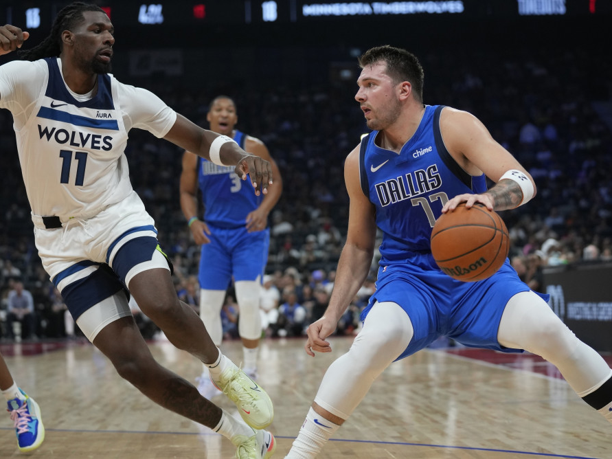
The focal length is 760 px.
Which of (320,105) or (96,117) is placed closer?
(96,117)

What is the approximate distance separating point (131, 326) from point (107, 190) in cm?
66

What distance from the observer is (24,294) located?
51.4 ft

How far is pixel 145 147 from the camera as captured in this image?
2307cm

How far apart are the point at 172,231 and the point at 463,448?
52.6 feet

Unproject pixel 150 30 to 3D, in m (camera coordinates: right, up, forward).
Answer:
(-4.32, 5.54, 21.13)

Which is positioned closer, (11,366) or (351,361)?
(351,361)

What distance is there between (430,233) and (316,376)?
15.9ft

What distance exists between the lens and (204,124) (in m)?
23.8

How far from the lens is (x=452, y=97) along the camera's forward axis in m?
23.5

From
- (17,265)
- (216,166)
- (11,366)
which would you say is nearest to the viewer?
(216,166)

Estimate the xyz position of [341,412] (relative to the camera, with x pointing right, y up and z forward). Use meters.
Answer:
(0.14, -0.72, 2.96)

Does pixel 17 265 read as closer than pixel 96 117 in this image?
No

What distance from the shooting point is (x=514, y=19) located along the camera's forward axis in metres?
20.6

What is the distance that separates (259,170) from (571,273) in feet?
26.6

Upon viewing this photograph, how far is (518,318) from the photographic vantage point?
302cm

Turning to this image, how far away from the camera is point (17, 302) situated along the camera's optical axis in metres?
15.7

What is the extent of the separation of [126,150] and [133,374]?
2047 cm

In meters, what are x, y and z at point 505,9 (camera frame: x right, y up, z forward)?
(5.04, 5.55, 19.06)

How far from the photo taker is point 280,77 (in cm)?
2545

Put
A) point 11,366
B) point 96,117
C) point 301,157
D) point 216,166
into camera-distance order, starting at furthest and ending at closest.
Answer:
point 301,157 → point 11,366 → point 216,166 → point 96,117

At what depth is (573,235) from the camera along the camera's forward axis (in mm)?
16766

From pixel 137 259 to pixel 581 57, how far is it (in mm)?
23567
